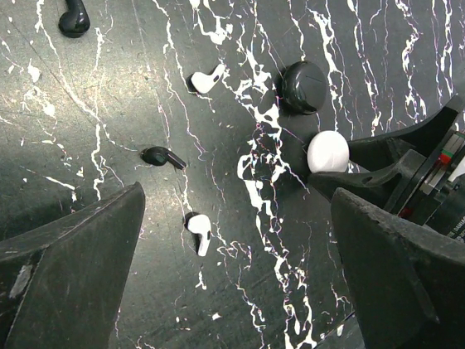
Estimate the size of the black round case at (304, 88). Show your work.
True size ≈ 4.6 cm
Edges: (304, 61), (304, 113)
Size in pixels = 113 - 61 = 52 px
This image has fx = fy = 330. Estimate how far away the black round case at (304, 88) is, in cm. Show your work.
Distance = focal length * true size / size in pixels = 330 * 4.6 / 52 = 29.2 cm
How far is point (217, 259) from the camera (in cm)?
26.1
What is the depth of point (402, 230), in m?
0.092
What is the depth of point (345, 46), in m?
0.349
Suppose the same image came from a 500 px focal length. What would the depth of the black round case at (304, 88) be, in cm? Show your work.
Distance = focal length * true size / size in pixels = 500 * 4.6 / 52 = 44.2 cm
